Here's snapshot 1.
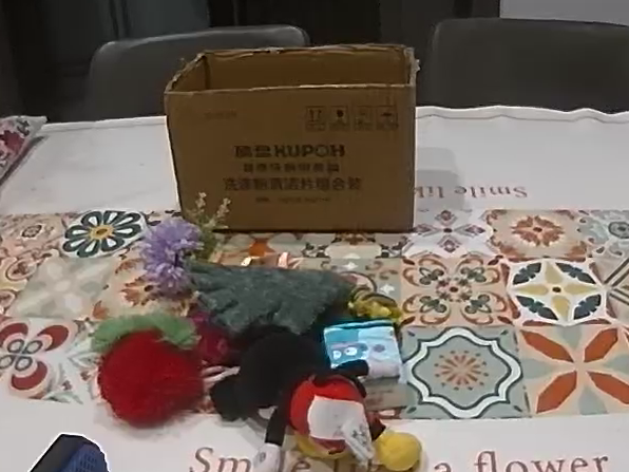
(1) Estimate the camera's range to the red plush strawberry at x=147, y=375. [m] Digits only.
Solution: 0.419
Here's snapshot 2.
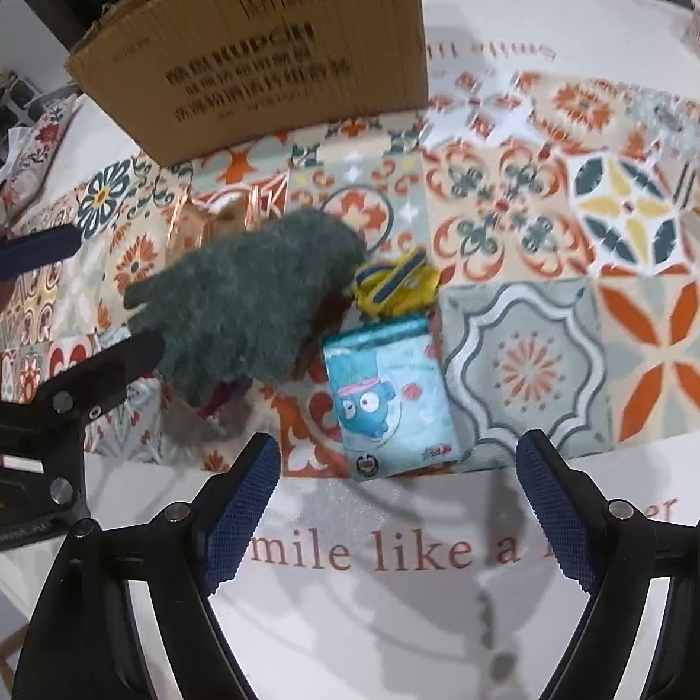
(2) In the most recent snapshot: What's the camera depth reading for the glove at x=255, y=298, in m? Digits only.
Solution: 0.156
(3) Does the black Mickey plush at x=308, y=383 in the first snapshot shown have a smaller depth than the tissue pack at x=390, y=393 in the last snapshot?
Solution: No
